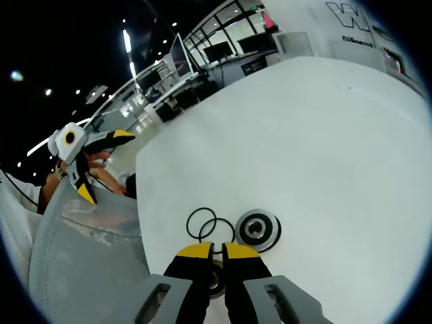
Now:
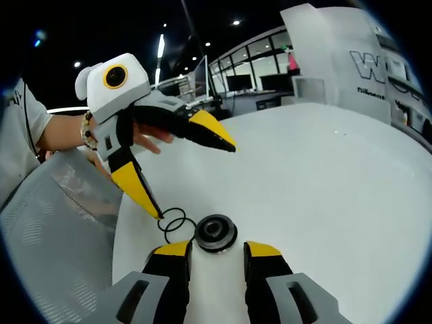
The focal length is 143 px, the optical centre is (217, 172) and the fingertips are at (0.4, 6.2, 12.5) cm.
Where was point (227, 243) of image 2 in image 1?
[273, 242]
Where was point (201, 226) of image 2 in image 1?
[241, 228]
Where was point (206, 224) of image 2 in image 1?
[247, 225]
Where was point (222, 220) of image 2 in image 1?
[262, 216]
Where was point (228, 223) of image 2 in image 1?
[269, 218]
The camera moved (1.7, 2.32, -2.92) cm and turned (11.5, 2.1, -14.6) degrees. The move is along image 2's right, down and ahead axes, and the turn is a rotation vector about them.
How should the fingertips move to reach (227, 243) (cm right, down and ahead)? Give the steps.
In image 1: (273, 242)
Lens distortion: too large to triangulate
Depth by eye ≈ 12.1 cm
Right of the camera ≈ 0.9 cm
Down from the camera ≈ 6.6 cm
From the fingertips = (right, down, depth) - fingertips = (0.9, 6.6, 12.1) - (0.4, 6.2, 12.5) = (0.5, 0.4, -0.4) cm
Between the fingers? yes
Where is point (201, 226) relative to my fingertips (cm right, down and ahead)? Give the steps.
In image 1: (241, 228)
Lens distortion: small
Without the rotation = (241, 228) rotated by (-11.5, -2.1, 14.6) degrees = (218, 268)
Shift in y = 268 - 226 = 42 px
Pixels from centre = 268 - 172 = 96 px
Depth = (focal length · move down - pixels from centre · move ahead) / shift = (143 · 2.32 - 96 · (-2.92)) / 42 = (331.76 - (-280.32)) / 42 = 612.08 / 42 = 14.6 cm
Right of the camera ≈ -1.8 cm
Down from the camera ≈ 5.9 cm
From the fingertips = (right, down, depth) - fingertips = (-1.8, 5.9, 14.6) - (0.4, 6.2, 12.5) = (-2.2, -0.3, 2.1) cm
Between the fingers? no
